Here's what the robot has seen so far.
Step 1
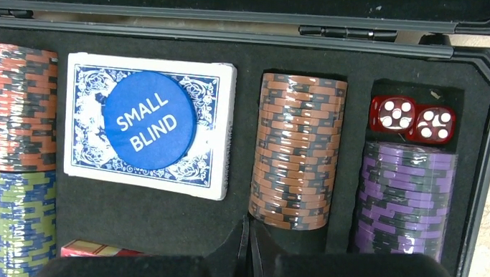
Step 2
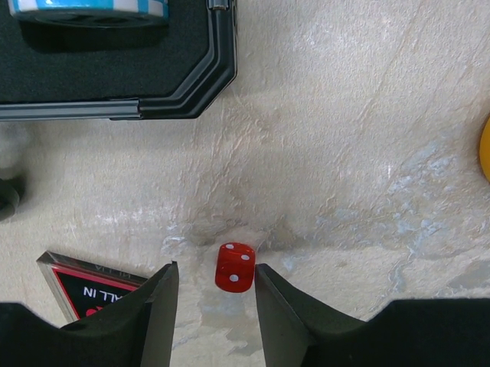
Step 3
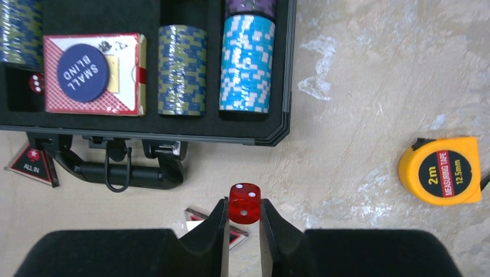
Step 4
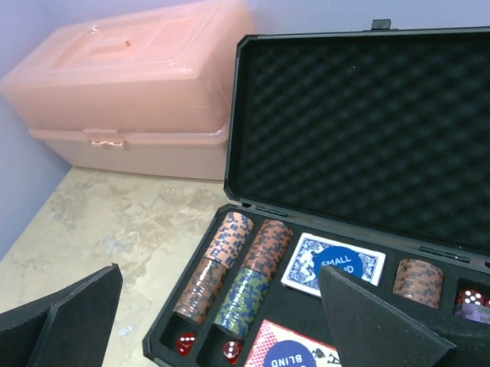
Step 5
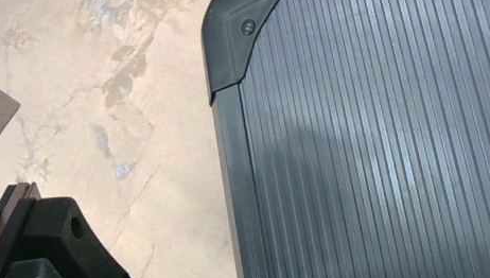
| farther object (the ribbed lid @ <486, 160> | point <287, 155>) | point <287, 155> |
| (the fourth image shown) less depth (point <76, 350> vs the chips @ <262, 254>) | point <76, 350> |
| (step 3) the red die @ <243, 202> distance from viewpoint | 13.3 cm |
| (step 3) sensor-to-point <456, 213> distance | 22.5 cm |
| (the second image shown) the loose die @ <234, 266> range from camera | 15.4 cm |
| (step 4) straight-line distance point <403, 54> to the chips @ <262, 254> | 25.3 cm |
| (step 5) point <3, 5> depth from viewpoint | 54.8 cm |
